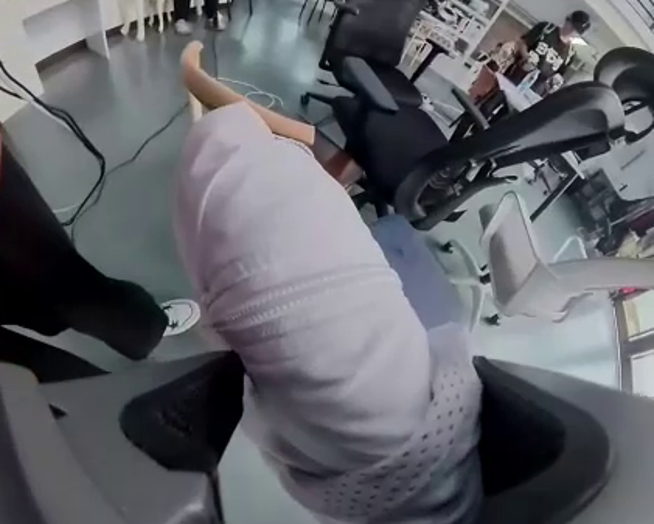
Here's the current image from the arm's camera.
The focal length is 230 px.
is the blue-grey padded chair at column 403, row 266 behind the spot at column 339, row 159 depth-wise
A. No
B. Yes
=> A. No
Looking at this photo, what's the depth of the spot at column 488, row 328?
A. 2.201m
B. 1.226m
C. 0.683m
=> B. 1.226m
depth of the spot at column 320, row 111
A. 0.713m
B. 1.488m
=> B. 1.488m
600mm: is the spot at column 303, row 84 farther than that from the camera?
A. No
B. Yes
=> B. Yes
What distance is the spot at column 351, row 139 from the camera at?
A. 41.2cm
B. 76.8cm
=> B. 76.8cm
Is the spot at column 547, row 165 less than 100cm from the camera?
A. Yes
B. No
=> B. No
